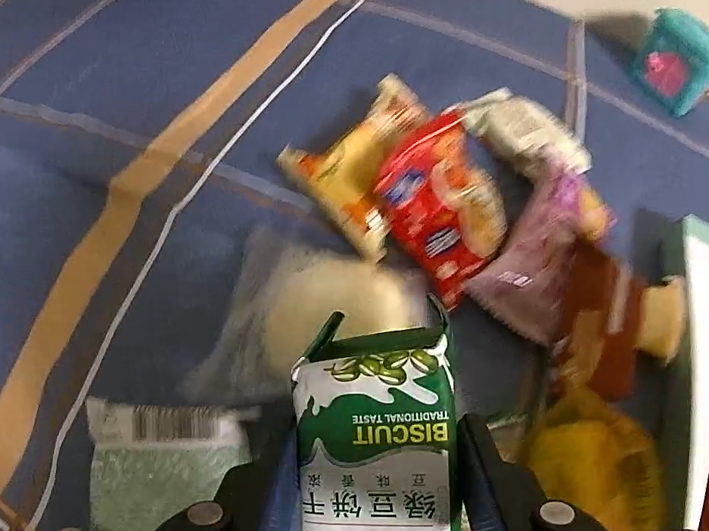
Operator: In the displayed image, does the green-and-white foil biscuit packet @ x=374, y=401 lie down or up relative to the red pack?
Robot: down
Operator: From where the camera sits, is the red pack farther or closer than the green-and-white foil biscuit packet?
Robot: farther
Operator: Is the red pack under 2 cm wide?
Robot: no
